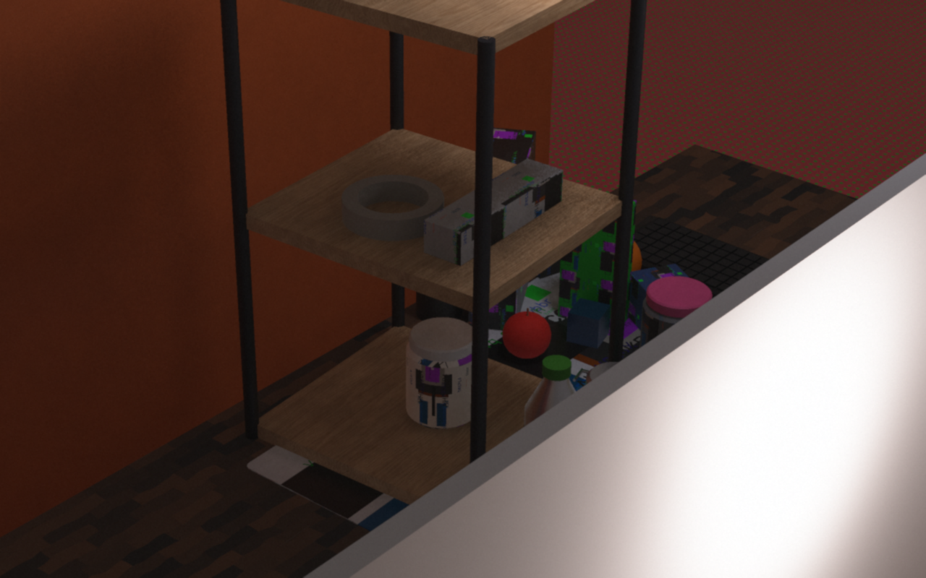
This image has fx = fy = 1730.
Question: Give the range difference of the cube located at (588, 323) relative to the box located at (509, 212).
A) 36 cm
B) 25 cm
Answer: A)

Question: Give the range difference of the jar located at (439, 373) relative to pixel (878, 458).
A) 31 cm
B) 62 cm
C) 16 cm
Answer: A)

Question: Give the range difference of pixel (372, 132) relative to pixel (642, 523).
A) 182 cm
B) 127 cm
Answer: B)

